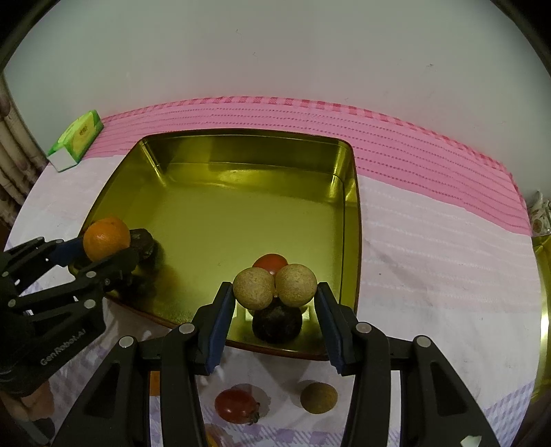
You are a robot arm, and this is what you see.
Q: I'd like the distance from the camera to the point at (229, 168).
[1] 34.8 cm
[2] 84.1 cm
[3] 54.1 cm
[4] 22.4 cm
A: 4
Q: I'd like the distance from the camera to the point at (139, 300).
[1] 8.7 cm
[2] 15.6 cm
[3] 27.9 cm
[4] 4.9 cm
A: 2
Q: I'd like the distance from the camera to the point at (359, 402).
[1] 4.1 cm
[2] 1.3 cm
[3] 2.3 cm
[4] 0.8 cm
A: 1
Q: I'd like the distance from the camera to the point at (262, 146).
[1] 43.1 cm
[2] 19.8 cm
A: 2
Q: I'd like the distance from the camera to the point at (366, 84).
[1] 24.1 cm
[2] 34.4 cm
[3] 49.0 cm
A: 1
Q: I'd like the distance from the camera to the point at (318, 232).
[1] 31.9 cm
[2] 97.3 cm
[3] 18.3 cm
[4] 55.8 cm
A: 3
